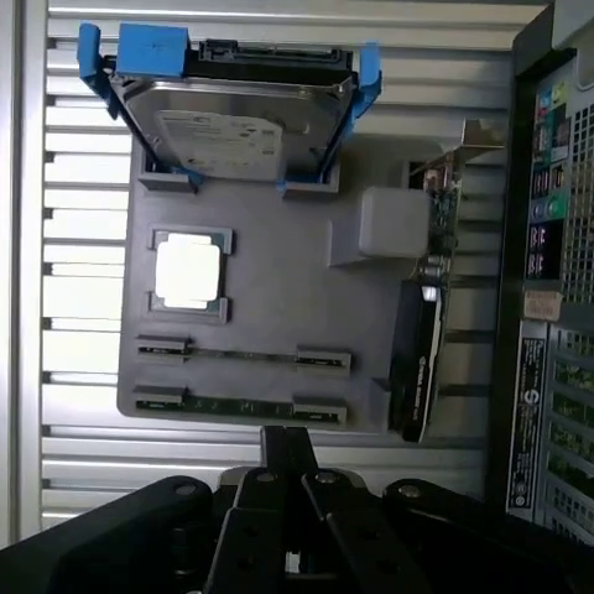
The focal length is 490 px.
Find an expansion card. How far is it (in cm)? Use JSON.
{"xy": [421, 335], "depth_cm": 27.0}
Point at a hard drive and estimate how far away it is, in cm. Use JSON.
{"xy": [223, 123], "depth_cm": 22.8}
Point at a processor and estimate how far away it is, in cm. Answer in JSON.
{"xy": [189, 271], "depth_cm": 32.8}
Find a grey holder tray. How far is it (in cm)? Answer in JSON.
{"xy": [279, 309], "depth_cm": 34.1}
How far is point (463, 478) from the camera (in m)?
0.352
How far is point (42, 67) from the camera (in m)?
0.346
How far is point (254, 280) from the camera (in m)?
0.341
